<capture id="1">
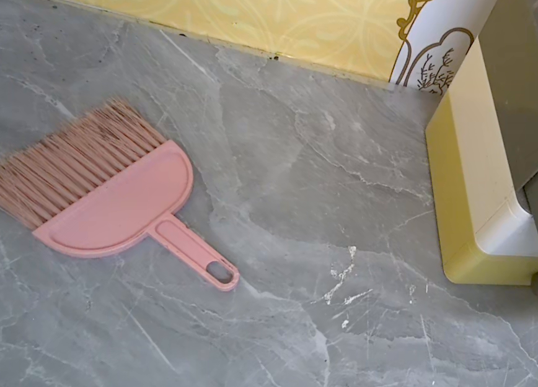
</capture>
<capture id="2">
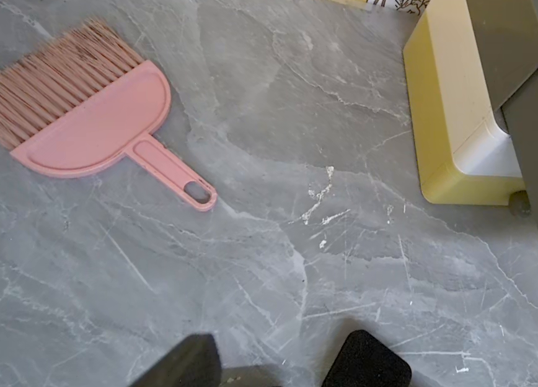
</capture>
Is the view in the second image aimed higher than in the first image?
No
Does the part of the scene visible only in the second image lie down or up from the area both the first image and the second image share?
Down
